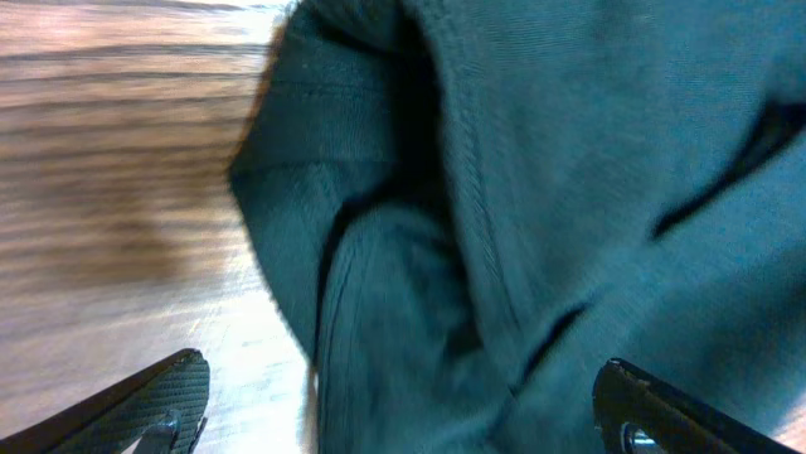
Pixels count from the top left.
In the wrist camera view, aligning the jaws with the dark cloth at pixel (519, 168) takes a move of 4 cm to the right and 3 cm up.
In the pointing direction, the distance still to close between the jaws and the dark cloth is 5 cm.
